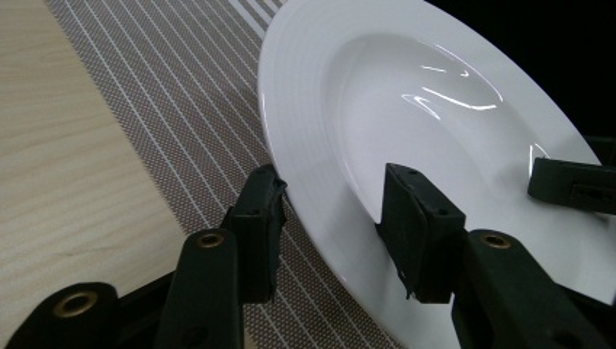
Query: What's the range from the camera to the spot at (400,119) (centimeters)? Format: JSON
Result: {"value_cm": 18.1}
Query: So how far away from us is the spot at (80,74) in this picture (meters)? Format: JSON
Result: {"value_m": 0.204}
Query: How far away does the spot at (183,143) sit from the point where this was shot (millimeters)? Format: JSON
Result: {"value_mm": 204}
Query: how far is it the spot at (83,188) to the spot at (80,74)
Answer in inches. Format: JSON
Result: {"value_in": 3.4}
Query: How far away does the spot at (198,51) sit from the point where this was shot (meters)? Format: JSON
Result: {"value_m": 0.259}
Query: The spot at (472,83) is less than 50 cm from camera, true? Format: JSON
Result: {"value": true}
